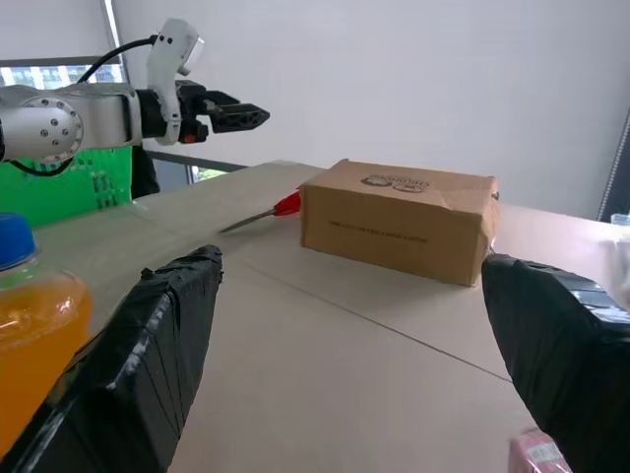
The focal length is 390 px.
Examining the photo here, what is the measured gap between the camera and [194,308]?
8.2 centimetres

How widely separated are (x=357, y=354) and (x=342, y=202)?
198mm

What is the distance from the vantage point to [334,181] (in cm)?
46.7

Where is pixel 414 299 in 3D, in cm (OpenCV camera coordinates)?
(9.9, 5.9, 36.6)

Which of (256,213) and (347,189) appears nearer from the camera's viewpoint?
(347,189)

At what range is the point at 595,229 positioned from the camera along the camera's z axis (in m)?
0.501

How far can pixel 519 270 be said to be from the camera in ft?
0.276

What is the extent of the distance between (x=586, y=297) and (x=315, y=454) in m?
0.197

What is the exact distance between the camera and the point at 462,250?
395 mm

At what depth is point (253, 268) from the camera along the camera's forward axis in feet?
1.441

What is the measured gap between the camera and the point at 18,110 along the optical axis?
320 mm

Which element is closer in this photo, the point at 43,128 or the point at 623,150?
the point at 43,128

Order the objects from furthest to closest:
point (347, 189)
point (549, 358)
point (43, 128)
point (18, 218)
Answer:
1. point (347, 189)
2. point (43, 128)
3. point (18, 218)
4. point (549, 358)

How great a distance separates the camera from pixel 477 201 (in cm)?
39.8

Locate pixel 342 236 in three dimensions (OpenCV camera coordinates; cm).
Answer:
(3.8, 0.0, 46.0)

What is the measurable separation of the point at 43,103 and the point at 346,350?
33.3cm

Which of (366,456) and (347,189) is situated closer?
(366,456)

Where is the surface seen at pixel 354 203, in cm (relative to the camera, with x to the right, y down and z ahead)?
(5.1, -3.7, 44.1)

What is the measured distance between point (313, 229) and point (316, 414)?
259mm

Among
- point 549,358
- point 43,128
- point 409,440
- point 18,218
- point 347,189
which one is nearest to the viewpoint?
point 549,358

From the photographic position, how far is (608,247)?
44.6 cm

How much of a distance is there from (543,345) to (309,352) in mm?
246

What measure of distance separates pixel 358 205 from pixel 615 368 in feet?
1.263
